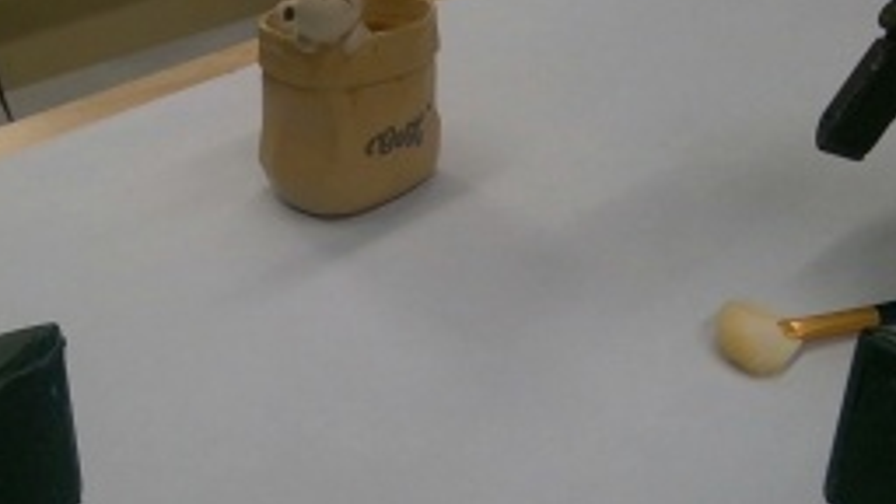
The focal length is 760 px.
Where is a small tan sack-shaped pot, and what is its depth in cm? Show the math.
Position in the image: (351, 127)
Edge pixels: (264, 101), (432, 101)
Size in pixels = 432 - 264 = 168 px
Real size ~ 7.3 cm
Depth = focal length * real size / size in pixels = 760 * 7.3 / 168 = 33.0 cm
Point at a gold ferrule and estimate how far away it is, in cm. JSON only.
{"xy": [838, 323], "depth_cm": 25.5}
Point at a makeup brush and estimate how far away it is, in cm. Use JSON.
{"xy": [761, 337], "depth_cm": 24.8}
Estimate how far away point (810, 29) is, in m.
0.47
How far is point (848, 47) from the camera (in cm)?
44.9
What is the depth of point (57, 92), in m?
1.57
